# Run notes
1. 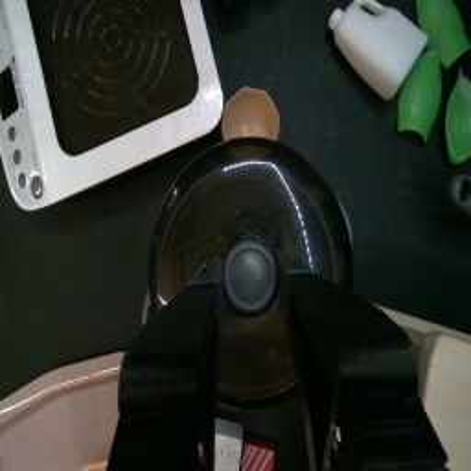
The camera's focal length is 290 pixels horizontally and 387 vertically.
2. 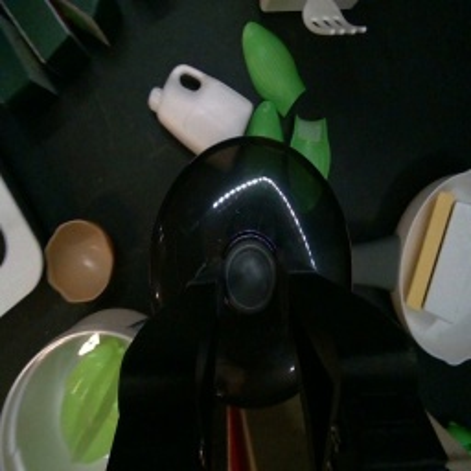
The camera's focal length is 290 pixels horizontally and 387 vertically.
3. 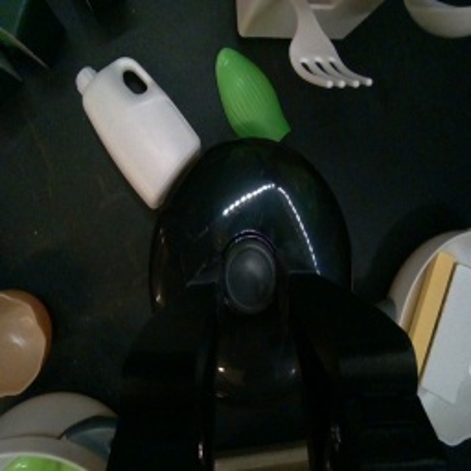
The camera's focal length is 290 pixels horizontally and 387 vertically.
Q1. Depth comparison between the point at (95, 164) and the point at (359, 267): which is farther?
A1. point at (359, 267)

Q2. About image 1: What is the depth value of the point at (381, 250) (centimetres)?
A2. 23.7

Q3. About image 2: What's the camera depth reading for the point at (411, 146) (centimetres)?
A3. 25.2

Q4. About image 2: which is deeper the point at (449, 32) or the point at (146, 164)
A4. point at (449, 32)

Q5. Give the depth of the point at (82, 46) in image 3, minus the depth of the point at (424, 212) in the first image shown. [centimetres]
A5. -6.7

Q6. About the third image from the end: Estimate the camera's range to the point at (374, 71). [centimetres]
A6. 23.0

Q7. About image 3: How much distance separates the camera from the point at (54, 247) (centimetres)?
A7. 17.5

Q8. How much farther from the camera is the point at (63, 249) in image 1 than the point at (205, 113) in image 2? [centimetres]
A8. 4.0

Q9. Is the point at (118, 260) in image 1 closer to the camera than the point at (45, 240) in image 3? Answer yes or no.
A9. no

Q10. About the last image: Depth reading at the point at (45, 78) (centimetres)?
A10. 16.9

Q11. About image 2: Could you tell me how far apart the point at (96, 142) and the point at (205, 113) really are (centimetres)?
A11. 8.2

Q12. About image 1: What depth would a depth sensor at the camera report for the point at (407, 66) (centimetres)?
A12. 22.6

